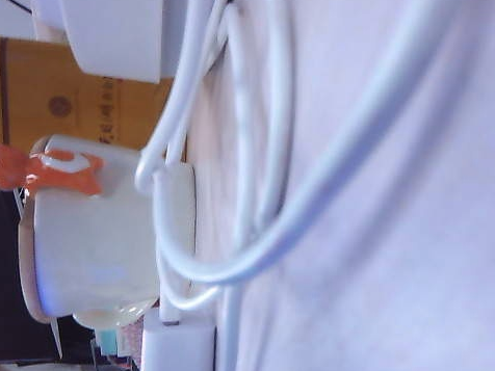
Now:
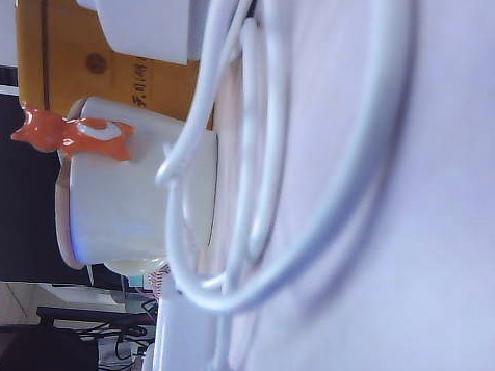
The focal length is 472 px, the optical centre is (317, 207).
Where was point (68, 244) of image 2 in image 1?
[34, 293]
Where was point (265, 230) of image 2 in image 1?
[274, 204]
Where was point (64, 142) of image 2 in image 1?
[27, 179]
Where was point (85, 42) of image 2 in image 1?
[47, 85]
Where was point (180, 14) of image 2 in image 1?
[152, 13]
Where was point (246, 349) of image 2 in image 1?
[256, 362]
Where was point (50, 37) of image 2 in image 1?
[9, 83]
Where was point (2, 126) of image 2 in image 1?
out of view
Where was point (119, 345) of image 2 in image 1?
out of view
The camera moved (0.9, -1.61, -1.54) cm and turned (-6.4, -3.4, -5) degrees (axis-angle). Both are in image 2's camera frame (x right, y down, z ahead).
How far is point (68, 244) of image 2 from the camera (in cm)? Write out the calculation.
Same point in image 1: (34, 293)
Lens distortion: small
With the camera's turn undone = (34, 293) rotated by (6.4, 3.4, 5) degrees = (70, 215)
Parallax in y = 215 - 244 = -29 px
Pixels from centre = 215 - 207 = 8 px
Depth = (focal length · move down - pixels from centre · move ahead) / parallax = (472 · (-1.61) - 8 · (-1.54)) / (-29) = (-759.92 - (-12.32)) / (-29) = -747.6 / (-29) = 25.8 cm
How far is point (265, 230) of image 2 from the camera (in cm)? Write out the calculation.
Same point in image 1: (274, 204)
Lens distortion: small
With the camera's turn undone = (274, 204) rotated by (6.4, 3.4, 5) degrees = (305, 149)
Parallax in y = 149 - 230 = -81 px
Pixels from centre = 149 - 207 = -58 px
Depth = (focal length · move down - pixels from centre · move ahead) / parallax = (472 · (-1.61) - (-58) · (-1.54)) / (-81) = (-759.92 - 89.32) / (-81) = -849.24 / (-81) = 10.5 cm
